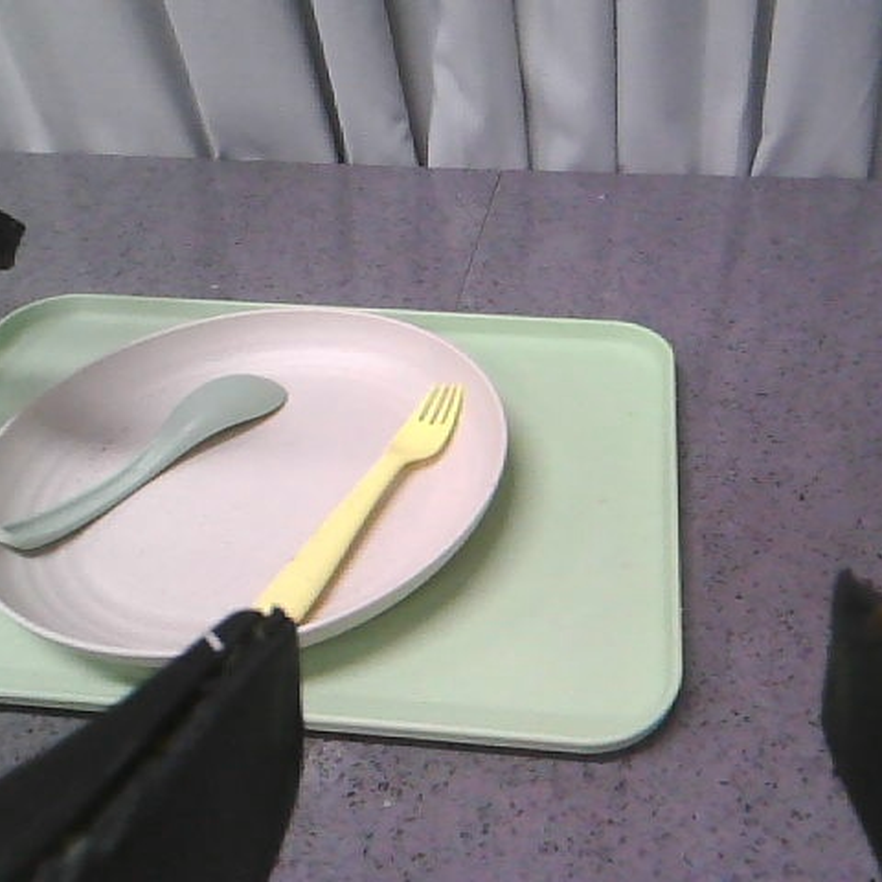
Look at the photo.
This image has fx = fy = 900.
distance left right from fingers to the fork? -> left by 59 mm
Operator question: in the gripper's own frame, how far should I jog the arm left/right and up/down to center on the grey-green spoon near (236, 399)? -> left by 153 mm / down by 76 mm
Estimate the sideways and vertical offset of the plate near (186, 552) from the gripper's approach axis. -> left by 153 mm / down by 116 mm
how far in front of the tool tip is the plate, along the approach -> 241 mm
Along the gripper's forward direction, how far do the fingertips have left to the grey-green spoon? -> 321 mm
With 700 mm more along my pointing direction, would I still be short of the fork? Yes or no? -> no
